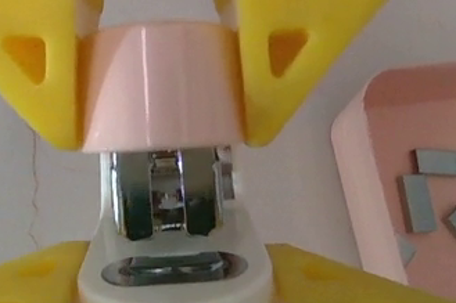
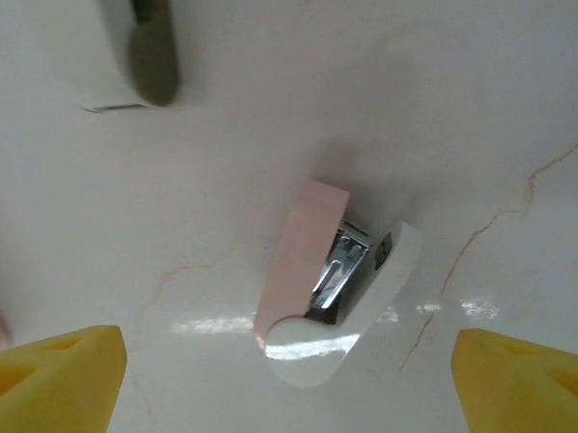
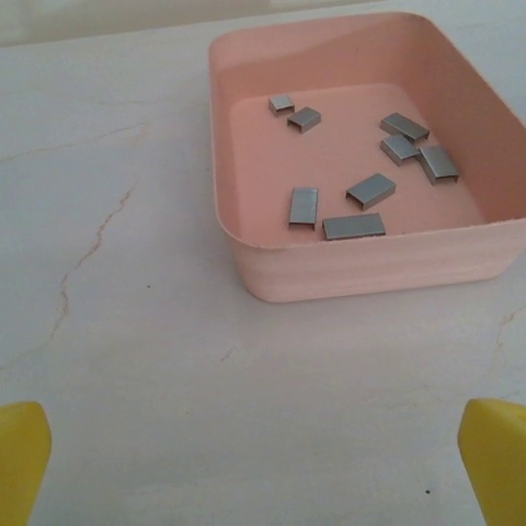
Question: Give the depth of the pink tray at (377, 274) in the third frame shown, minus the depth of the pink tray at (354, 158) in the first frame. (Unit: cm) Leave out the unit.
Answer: -6.7

